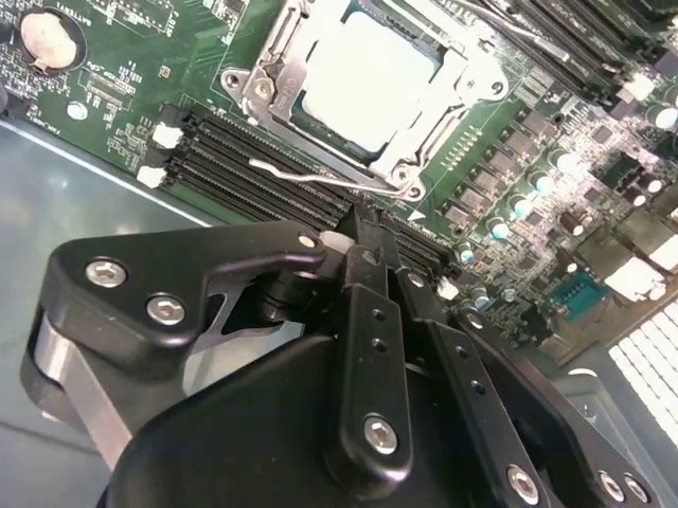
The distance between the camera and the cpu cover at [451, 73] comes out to 6.4 inches.
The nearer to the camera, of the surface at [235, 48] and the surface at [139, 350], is the surface at [139, 350].
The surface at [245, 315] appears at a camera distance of 4.2 inches.
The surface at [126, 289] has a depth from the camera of 2.7 inches.
